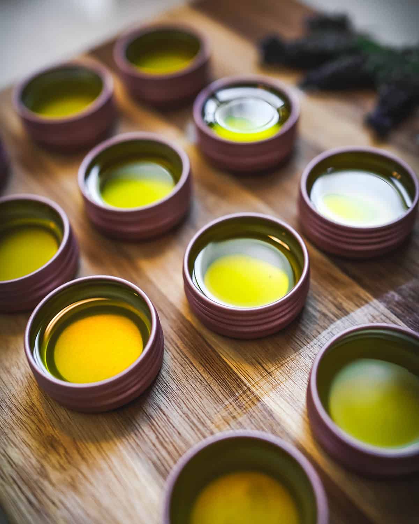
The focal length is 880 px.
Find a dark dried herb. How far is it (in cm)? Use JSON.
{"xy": [307, 49], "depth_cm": 42.9}
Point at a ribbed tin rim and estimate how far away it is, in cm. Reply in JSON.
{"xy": [111, 378], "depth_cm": 30.8}
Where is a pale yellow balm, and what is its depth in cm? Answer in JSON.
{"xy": [359, 197], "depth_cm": 36.4}
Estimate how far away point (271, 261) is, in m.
0.35
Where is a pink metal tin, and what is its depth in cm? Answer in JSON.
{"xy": [111, 385], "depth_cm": 30.9}
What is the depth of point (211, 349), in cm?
33.5
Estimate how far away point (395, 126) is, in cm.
40.2
